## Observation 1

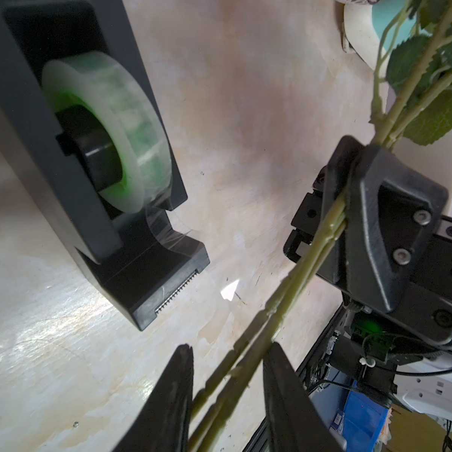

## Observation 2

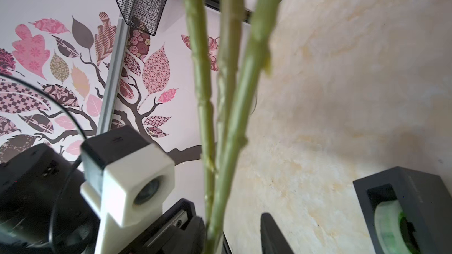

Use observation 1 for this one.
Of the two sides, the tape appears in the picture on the left.
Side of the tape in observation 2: right.
